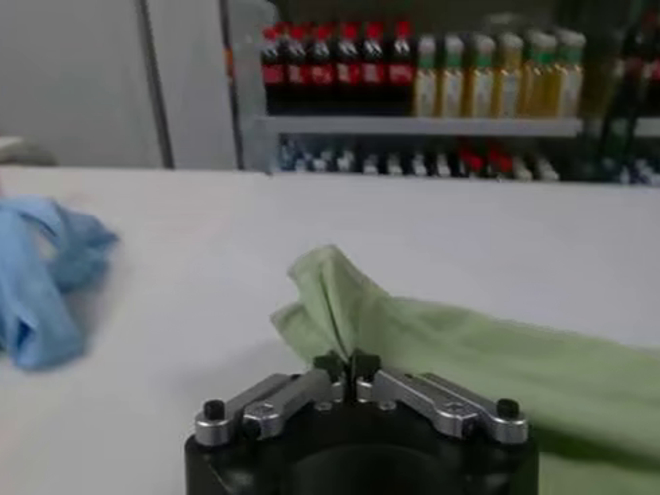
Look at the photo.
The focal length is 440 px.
* **camera depth of point <131, 158>:** 212.1 cm
* **camera depth of point <77, 472>:** 22.6 cm
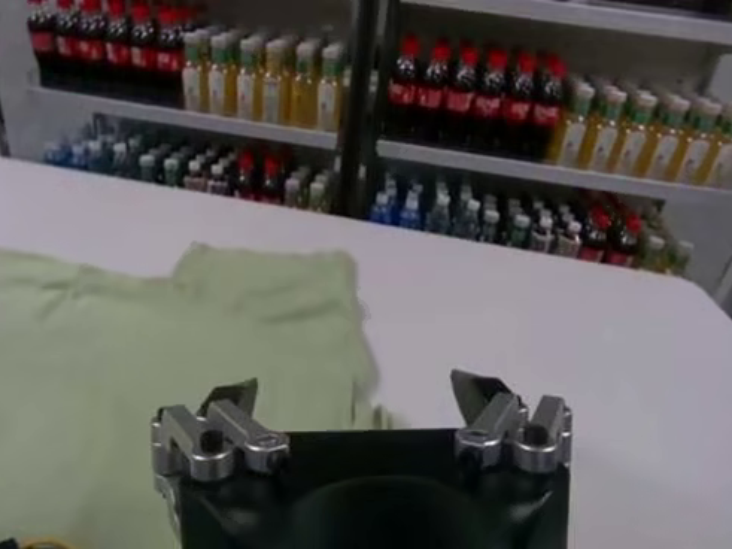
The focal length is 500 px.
* **camera depth of point <597, 137>:** 121.6 cm
* **camera depth of point <371, 355>:** 40.5 cm
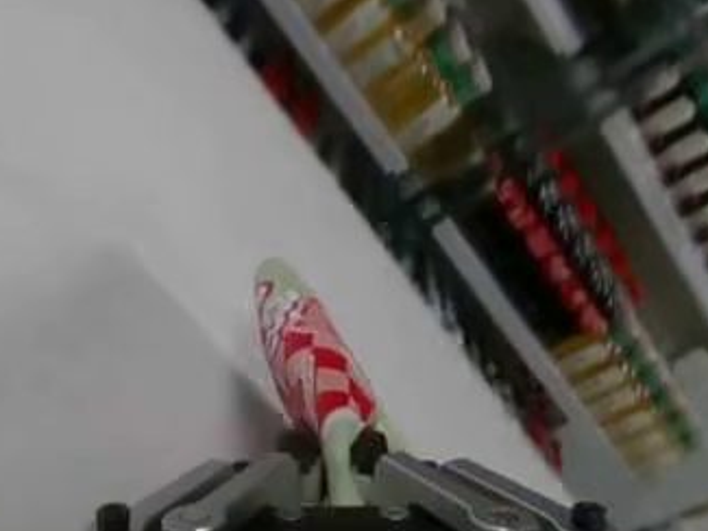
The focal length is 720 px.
* **camera depth of point <395, 14>:** 124.0 cm
* **camera depth of point <321, 179>:** 57.5 cm
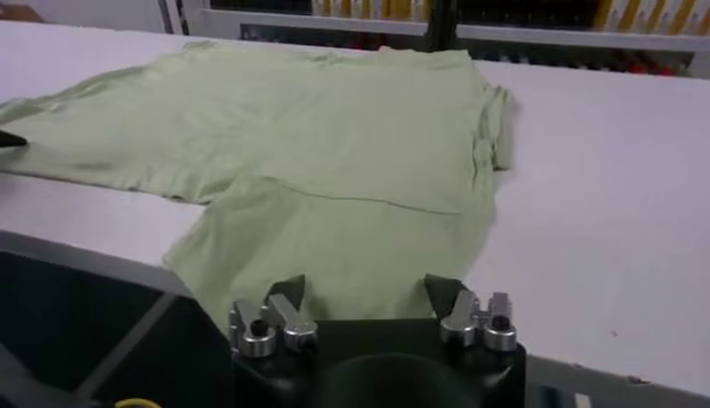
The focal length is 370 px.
* **camera depth of point <609, 99>:** 51.5 cm
* **camera depth of point <470, 226>:** 28.9 cm
